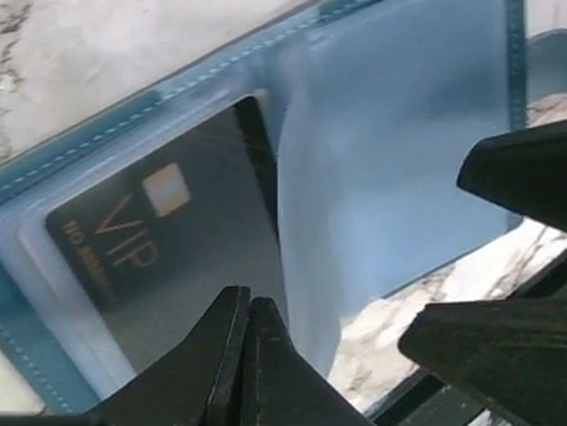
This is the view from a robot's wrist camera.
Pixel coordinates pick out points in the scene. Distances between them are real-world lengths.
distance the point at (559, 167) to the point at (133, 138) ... 9.6 centimetres
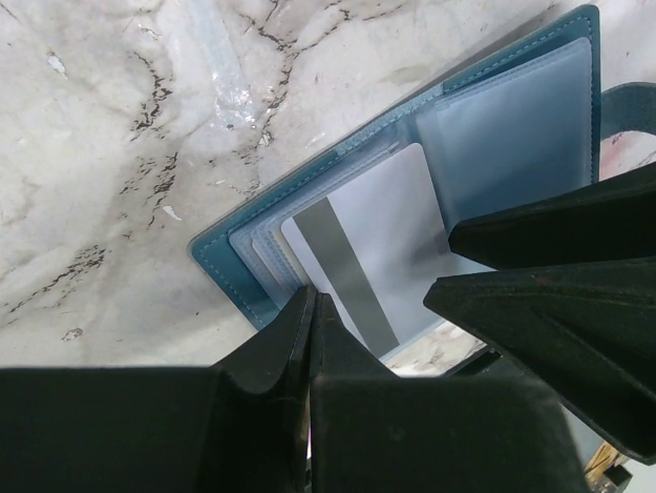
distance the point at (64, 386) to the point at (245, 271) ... 10.9 centimetres
